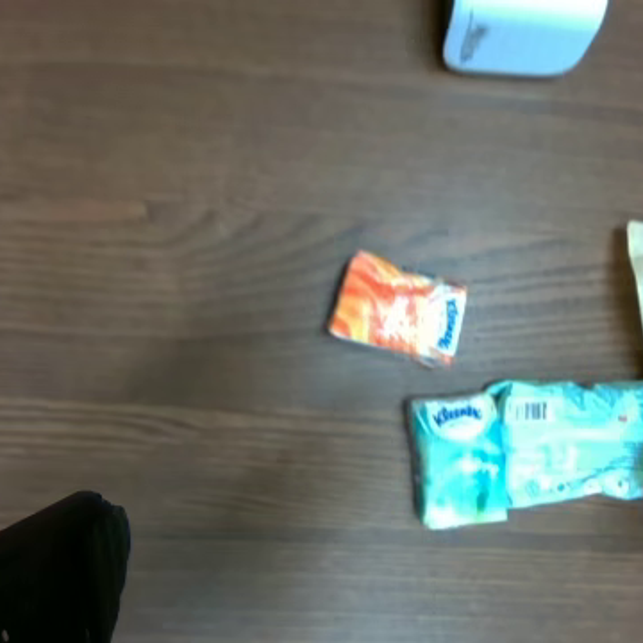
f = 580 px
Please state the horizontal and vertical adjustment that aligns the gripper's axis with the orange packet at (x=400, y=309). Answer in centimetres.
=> 0.4 cm to the right; 6.9 cm down
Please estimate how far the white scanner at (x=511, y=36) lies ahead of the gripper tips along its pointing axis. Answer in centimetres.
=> around 31.2 cm
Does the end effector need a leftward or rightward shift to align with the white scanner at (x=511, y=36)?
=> right
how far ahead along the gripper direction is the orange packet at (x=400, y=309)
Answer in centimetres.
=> around 23.6 cm
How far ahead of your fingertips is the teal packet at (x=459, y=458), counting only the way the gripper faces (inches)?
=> around 7.8 in
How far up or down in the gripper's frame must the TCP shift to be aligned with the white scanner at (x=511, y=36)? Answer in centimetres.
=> 7.4 cm up
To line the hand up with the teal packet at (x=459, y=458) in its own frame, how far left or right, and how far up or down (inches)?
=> 1.5 in to the right; 5.8 in down
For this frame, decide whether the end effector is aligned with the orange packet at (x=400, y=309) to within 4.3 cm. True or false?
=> false
